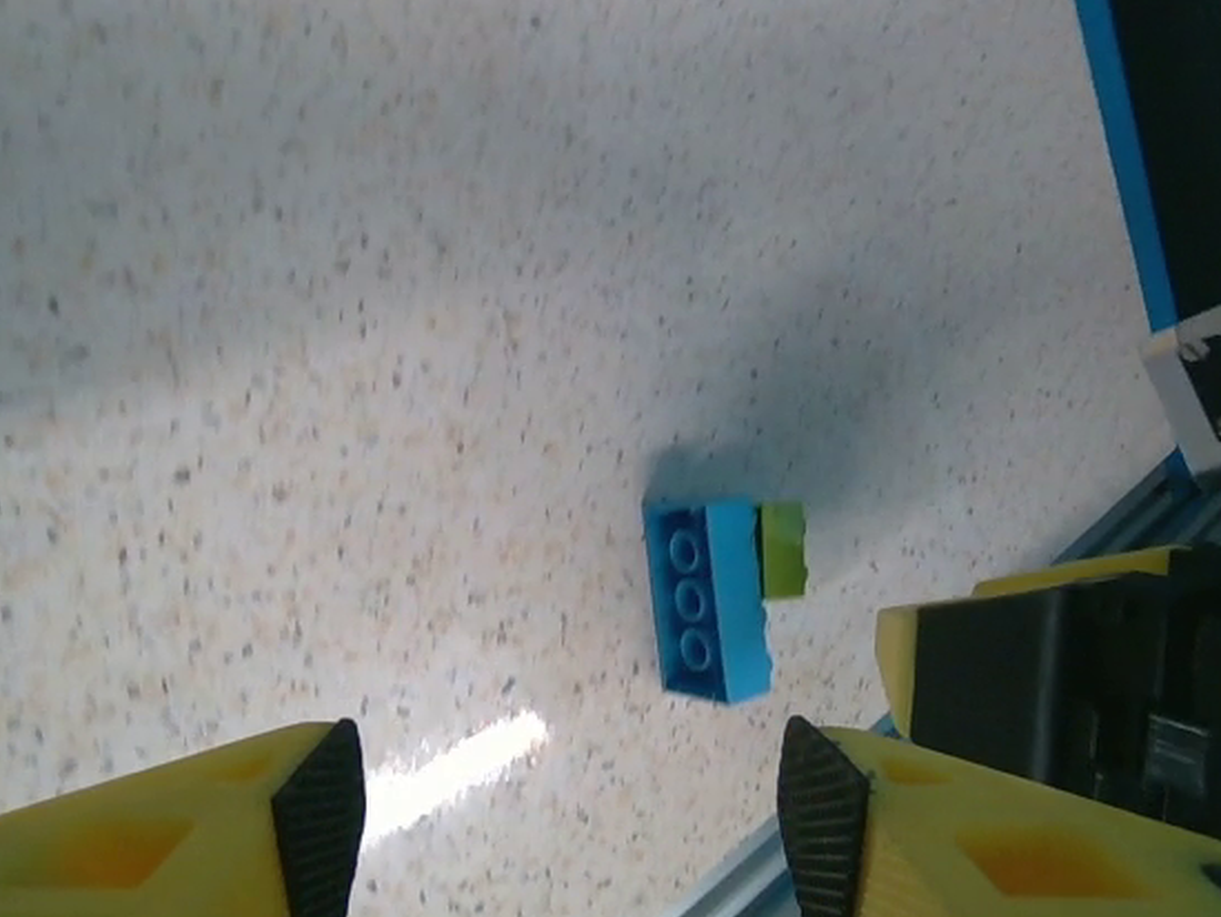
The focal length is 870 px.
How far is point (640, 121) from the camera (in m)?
0.30
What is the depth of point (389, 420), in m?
0.24
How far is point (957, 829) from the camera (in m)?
0.07
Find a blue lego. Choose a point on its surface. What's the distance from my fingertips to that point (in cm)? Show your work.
Where the fingertips would meet: pixel (573, 769), depth ≈ 9.3 cm
Blue lego: pixel (702, 547), depth ≈ 27.3 cm
Forward = object depth − fingertip depth = 27.3 − 9.3 = 18.0 cm
Right of the fingertips ≈ 4.3 cm
Down from the fingertips ≈ -0.4 cm
Distance = √(forward² + right² + down²) = √(18.0² + 4.3² + (-0.4)²) = 18.5 cm
